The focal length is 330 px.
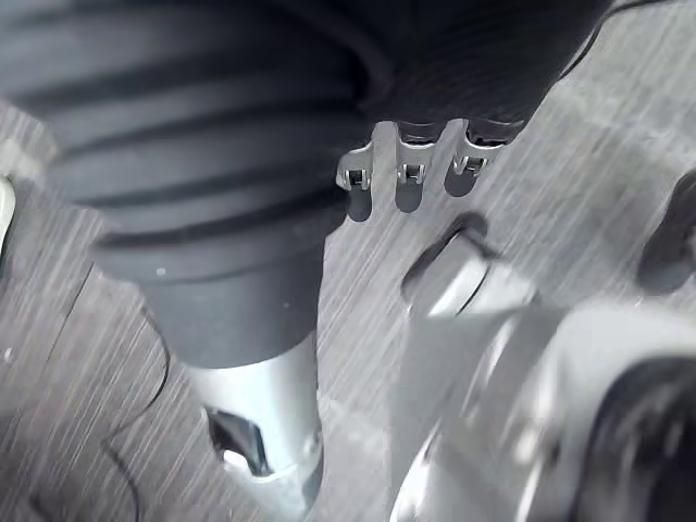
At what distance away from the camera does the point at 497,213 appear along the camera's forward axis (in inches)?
21.80

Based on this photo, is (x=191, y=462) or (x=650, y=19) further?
(x=191, y=462)

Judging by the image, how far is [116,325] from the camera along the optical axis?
667 millimetres

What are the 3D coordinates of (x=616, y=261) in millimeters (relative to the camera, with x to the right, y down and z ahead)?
(462, -22, 548)

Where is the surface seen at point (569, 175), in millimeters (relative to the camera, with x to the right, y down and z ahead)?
(375, -162, 537)

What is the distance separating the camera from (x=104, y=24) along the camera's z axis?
0.118 feet

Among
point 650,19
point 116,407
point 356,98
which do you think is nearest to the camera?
point 356,98

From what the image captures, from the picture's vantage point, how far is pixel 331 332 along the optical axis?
62.3cm

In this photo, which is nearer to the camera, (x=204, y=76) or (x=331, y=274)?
(x=204, y=76)

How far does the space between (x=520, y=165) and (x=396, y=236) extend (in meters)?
0.229

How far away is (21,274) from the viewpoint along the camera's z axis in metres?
0.670

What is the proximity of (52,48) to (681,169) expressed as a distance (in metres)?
0.772

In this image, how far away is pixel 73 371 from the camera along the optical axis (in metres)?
0.690

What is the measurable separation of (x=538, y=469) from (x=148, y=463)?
809 millimetres

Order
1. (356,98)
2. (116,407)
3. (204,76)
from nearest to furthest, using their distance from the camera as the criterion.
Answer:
(204,76) < (356,98) < (116,407)

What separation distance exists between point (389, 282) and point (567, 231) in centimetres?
30.5

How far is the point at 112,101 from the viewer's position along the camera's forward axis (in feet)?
0.130

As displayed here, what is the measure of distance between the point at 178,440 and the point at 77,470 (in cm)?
26.6

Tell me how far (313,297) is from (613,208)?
663mm

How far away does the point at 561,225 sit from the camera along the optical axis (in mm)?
548

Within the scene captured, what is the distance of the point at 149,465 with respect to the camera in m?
0.707

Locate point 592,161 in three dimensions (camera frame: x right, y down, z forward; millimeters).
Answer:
(409, -184, 532)

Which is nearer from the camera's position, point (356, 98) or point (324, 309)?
point (356, 98)
